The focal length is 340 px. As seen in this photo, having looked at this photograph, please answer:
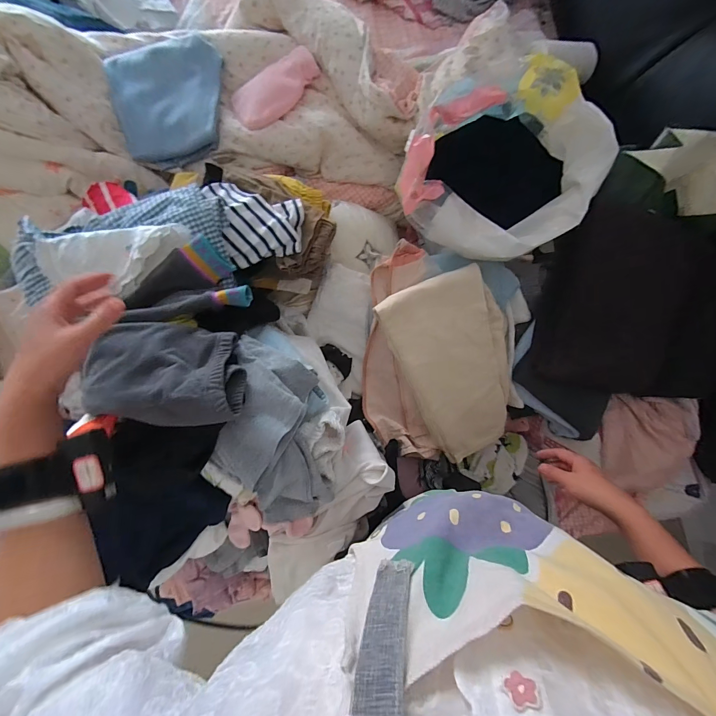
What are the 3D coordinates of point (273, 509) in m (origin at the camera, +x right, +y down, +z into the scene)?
(-0.128, 0.231, 0.519)

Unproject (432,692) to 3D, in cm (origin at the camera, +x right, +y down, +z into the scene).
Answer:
(3.7, 16.4, 16.7)

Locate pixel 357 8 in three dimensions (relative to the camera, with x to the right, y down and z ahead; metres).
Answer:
(-0.001, -0.928, 0.903)

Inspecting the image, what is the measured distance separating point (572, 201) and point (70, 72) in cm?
90.8

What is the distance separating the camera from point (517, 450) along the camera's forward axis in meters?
0.763

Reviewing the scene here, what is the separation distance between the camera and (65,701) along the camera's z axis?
20.6cm

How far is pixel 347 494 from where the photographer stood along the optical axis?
544mm

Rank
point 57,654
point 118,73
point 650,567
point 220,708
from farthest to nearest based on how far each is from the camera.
point 118,73
point 650,567
point 57,654
point 220,708

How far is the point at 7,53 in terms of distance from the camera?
22.65 inches

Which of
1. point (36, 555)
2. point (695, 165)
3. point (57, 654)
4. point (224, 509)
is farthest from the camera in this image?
point (695, 165)

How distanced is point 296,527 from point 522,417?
1.780 feet

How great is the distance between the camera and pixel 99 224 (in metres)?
0.543

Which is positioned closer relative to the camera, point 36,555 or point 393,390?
point 36,555

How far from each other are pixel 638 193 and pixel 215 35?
32.70 inches

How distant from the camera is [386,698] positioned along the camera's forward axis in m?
0.158

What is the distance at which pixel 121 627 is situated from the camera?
0.869 feet

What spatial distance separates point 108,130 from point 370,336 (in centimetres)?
63.7

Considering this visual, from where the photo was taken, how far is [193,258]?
1.716 feet

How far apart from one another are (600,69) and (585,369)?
71.9 centimetres

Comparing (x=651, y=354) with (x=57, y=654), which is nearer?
(x=57, y=654)

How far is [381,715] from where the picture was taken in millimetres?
153

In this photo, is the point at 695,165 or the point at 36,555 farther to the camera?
the point at 695,165

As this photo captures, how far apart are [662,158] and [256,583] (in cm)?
104.9
